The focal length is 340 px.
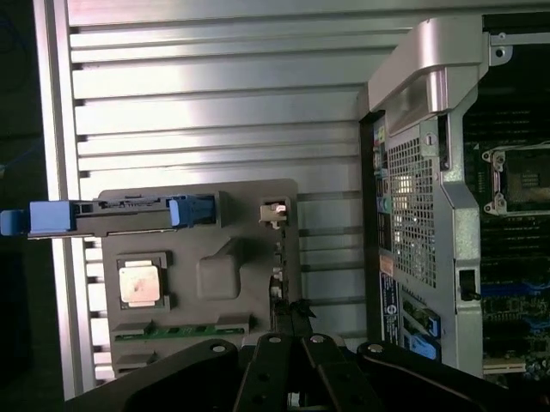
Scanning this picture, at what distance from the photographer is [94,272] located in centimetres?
38.0

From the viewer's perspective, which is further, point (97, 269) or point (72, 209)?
point (97, 269)

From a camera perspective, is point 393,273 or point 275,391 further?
point 393,273

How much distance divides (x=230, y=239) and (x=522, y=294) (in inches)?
12.63

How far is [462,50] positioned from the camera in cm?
20.8

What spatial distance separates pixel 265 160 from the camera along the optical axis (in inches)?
14.89

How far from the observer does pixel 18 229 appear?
0.216 meters

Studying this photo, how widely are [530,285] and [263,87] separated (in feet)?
1.185

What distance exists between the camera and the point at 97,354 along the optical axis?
0.383m

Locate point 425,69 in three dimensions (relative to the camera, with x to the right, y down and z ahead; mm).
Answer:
(98, -90, 216)

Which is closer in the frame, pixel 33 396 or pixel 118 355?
pixel 118 355

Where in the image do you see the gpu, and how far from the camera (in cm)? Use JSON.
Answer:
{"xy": [277, 275], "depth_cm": 31.1}

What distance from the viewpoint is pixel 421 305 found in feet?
0.873

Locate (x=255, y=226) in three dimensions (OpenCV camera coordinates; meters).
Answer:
(-0.020, 0.018, 0.373)

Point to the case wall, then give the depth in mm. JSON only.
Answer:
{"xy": [422, 164], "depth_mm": 252}

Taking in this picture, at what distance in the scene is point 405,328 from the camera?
1.153 ft

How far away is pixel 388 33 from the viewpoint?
1.222 ft

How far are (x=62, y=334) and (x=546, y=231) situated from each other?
0.550 metres

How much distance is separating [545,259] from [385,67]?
0.278 meters
